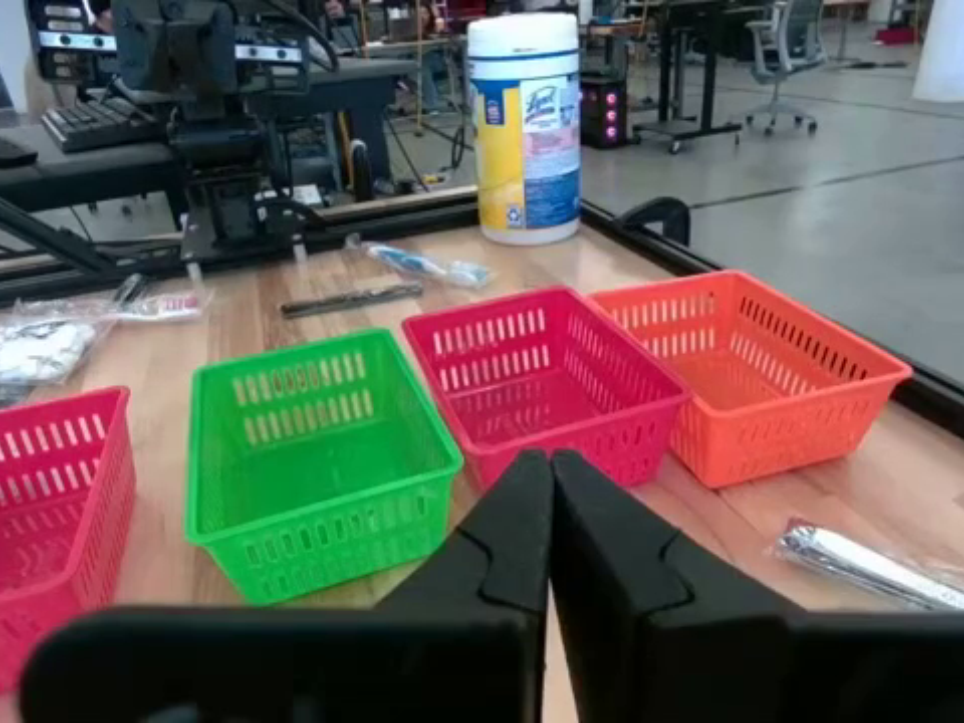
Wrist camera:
Query: lateral offset of the orange basket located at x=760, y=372 from the end effector's fingertips.
Result: 6.4 inches to the right
Query: how far forward must the claw go to be level with the orange basket
Result: ~11.6 inches
